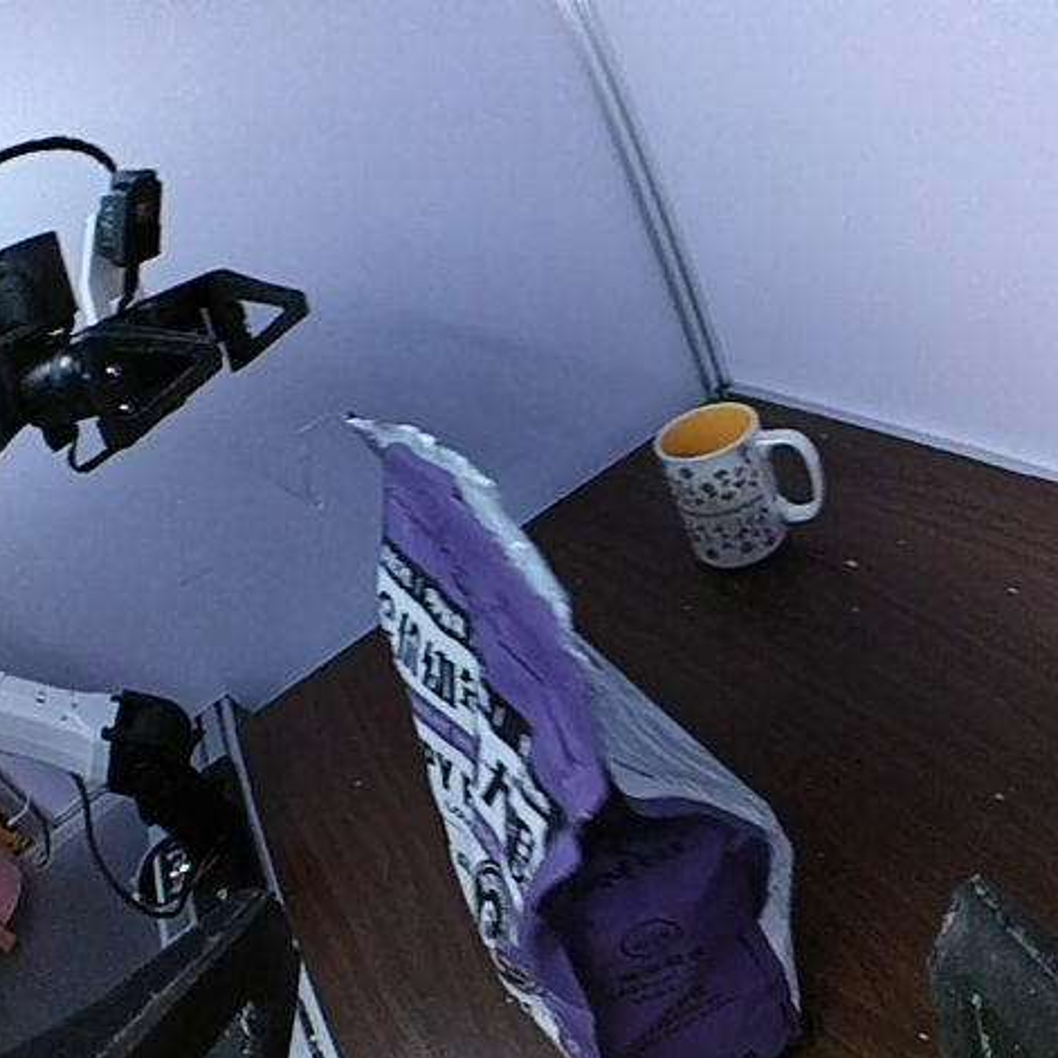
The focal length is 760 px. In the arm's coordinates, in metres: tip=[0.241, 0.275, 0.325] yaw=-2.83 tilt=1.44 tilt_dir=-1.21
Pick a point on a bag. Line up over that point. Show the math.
Bag: pixel (623, 870)
Going straight down, the gripper lands: below the picture
Offset right in the picture ≈ -0.033 m
Offset up in the picture ≈ 0.081 m
Picture right, in the arm's axes = (cos(yaw), sin(yaw)) = (cos(-2.83), sin(-2.83)) = (-0.952, -0.307)
Picture up, in the arm's axes = (-sin(yaw), cos(yaw)) = (0.307, -0.952)
Move = offset right × picture right + offset up × picture up = -0.033 × (-0.952, -0.307) + 0.081 × (0.307, -0.952) = (0.056, -0.067) m
New position = tip + move = (0.241, 0.275) + (0.056, -0.067) = (0.297, 0.208) m
Distance to move = √(0.056² + (-0.067)²) = 0.087 m
Already lined up (within 0.02 m)? 0.087 ≥ 0.02, so no
